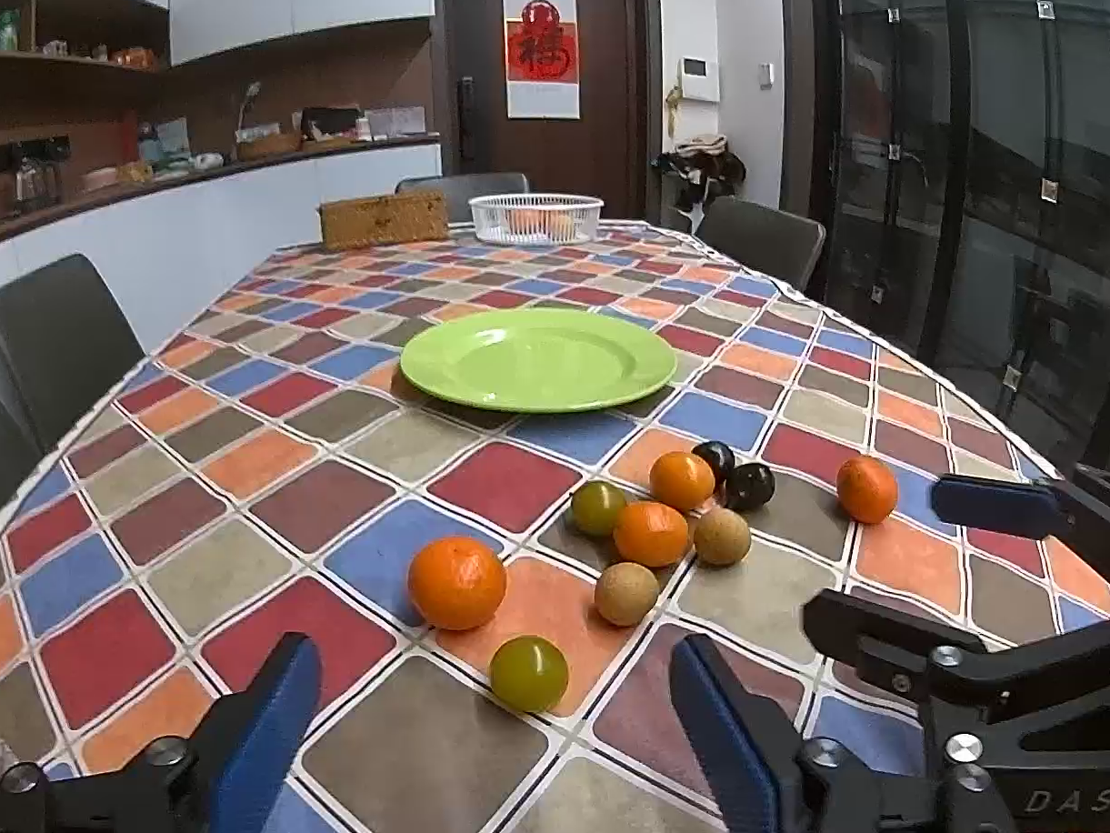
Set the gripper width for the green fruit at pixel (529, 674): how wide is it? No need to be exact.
30 millimetres
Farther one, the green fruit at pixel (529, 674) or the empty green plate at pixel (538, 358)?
the empty green plate
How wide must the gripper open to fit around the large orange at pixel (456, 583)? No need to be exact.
40 millimetres
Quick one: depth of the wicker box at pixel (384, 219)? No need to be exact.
985 millimetres
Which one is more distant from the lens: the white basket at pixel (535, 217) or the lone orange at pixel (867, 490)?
the white basket
